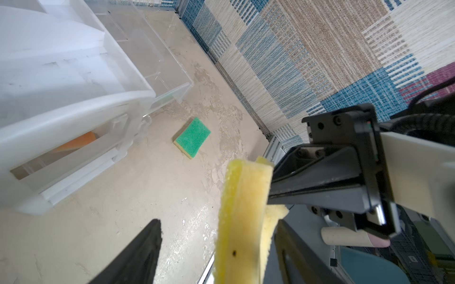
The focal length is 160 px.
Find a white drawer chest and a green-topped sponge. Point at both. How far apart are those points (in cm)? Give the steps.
White drawer chest: at (74, 110), depth ≈ 12.0 cm
Green-topped sponge: at (191, 136), depth ≈ 47.7 cm
Offset in the image plane ≈ 2.9 cm
Depth offset = 47.7 - 12.0 = 35.7 cm
Total distance = √(offset in the image plane² + depth offset²) = √(2.9² + 35.7²) = 35.8 cm
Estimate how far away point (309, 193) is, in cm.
12.5
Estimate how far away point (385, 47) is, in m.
0.477
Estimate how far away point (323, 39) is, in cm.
53.9
